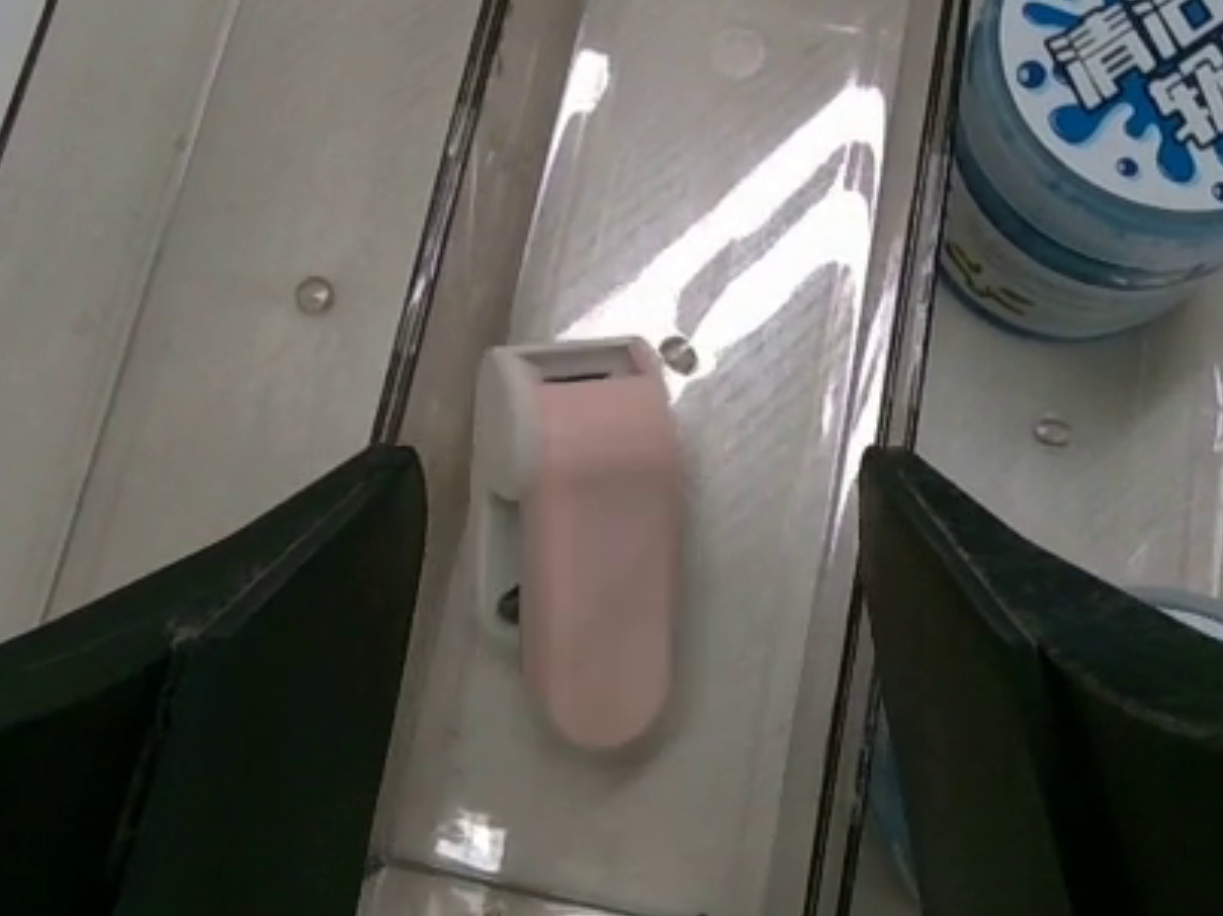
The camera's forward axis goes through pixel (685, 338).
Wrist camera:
<question>If the camera's axes are x forward, y left, z up, what are the coordinates of the pink eraser relative to the camera, in metres?</question>
<answer>(0.209, 0.019, -0.019)</answer>
